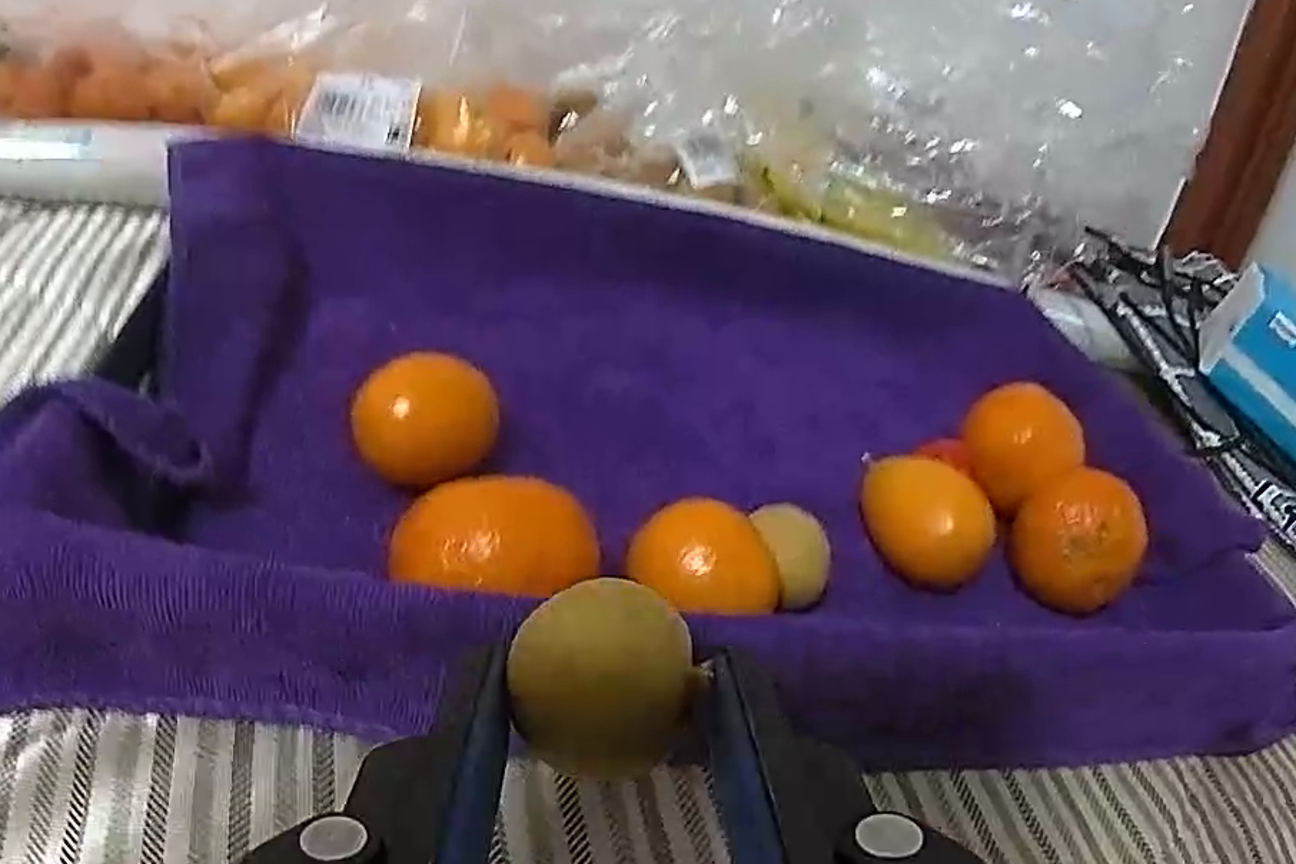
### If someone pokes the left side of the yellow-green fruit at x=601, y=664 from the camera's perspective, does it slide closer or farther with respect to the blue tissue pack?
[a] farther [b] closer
[b] closer

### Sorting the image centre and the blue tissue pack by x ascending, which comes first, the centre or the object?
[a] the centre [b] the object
[a] the centre

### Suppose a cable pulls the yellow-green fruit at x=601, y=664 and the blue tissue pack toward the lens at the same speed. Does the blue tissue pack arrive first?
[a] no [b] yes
[a] no

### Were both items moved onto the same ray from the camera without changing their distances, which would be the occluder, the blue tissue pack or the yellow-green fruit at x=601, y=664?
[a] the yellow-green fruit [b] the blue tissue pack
[a] the yellow-green fruit

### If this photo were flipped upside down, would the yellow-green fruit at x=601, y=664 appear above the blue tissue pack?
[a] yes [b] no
[a] yes

